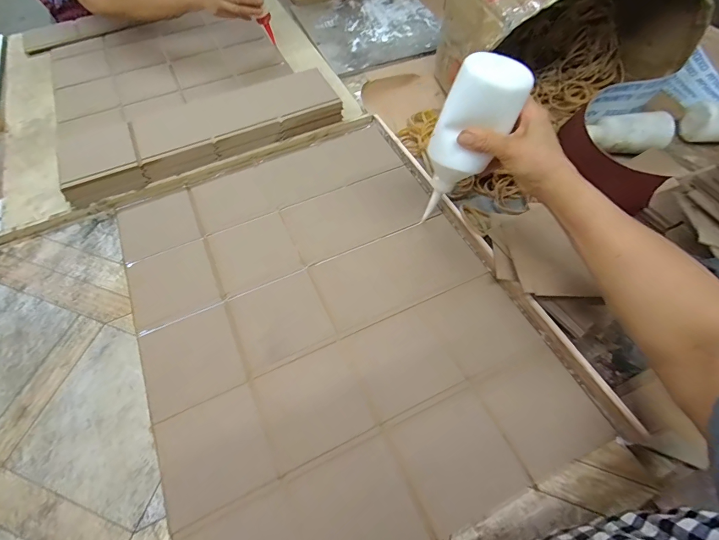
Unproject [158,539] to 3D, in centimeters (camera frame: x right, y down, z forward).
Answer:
(-18.8, 24.9, 33.7)

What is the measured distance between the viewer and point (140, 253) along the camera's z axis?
479 millimetres

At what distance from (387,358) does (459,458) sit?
0.118 m

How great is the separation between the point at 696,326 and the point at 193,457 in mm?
488

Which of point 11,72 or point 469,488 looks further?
point 11,72

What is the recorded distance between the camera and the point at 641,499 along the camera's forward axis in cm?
37.3

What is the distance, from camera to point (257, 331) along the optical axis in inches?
16.45

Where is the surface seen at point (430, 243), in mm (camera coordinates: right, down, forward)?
(97, -38, 512)

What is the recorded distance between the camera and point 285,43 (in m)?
0.740

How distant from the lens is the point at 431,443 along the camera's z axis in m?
0.386

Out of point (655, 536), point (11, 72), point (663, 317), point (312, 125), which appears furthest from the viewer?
point (11, 72)

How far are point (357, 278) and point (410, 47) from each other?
0.542 m

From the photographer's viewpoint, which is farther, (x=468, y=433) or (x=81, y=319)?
(x=81, y=319)

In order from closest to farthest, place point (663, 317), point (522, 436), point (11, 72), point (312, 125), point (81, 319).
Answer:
1. point (663, 317)
2. point (522, 436)
3. point (81, 319)
4. point (312, 125)
5. point (11, 72)

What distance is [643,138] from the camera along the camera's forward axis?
55.3 centimetres

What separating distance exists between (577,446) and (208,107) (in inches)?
27.20

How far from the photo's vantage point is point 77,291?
1.482 ft

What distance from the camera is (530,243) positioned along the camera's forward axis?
18.05 inches

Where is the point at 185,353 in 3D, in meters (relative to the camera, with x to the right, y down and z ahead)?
(-0.209, 0.099, 0.423)

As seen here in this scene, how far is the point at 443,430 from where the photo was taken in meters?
0.392

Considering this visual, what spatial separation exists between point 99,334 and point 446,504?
432 millimetres

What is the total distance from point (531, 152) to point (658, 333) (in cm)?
19.8

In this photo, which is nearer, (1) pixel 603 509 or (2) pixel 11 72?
(1) pixel 603 509
